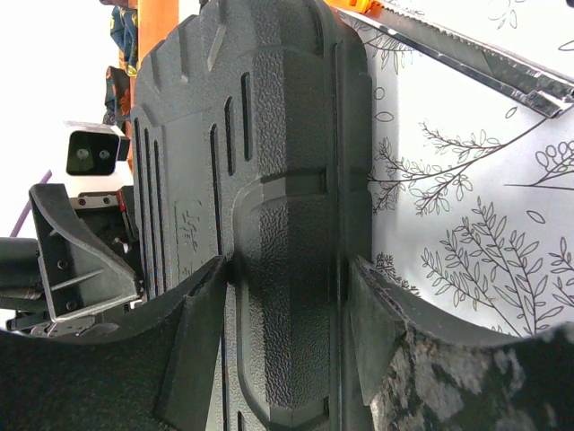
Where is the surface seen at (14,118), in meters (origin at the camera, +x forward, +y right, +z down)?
(0.620, -0.492, -0.180)

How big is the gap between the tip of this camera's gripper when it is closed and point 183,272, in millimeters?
81

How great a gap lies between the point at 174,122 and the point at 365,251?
12.1 centimetres

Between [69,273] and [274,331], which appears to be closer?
[274,331]

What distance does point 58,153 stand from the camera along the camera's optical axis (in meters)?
0.289

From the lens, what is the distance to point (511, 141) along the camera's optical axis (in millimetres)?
111

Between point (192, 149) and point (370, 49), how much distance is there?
0.097 meters

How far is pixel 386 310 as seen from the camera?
88 mm

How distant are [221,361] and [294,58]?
13.5 centimetres

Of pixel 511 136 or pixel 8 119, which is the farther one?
pixel 8 119

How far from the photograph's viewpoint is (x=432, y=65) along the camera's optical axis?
0.133 metres

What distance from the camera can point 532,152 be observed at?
0.106m

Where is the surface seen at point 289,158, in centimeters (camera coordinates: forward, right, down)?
(12.3, 0.0, -2.1)

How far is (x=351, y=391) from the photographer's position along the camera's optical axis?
0.486 feet

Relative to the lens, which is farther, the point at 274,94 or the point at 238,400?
the point at 238,400

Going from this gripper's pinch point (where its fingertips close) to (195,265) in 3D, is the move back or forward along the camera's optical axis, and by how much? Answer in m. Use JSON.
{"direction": "forward", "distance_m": 0.036}

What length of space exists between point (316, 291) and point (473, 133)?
0.079 metres

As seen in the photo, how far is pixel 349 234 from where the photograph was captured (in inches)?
5.69

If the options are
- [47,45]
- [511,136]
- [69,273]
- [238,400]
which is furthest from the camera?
[47,45]

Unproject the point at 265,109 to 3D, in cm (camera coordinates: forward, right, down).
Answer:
(12.5, -0.9, -3.9)

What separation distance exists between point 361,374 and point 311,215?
0.058 m

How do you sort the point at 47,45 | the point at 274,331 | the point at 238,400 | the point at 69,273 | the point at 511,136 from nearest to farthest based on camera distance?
1. the point at 511,136
2. the point at 274,331
3. the point at 238,400
4. the point at 69,273
5. the point at 47,45

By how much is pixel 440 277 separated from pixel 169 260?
15.7 cm

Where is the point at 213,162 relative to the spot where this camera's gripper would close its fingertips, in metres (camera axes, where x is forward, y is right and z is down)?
(0.009, -0.034, -0.044)

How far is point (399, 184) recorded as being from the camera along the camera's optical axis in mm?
152

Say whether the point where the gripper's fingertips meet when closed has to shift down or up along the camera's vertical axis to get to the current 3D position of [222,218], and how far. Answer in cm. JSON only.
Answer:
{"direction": "up", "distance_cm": 1.9}

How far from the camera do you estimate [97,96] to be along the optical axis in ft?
2.181
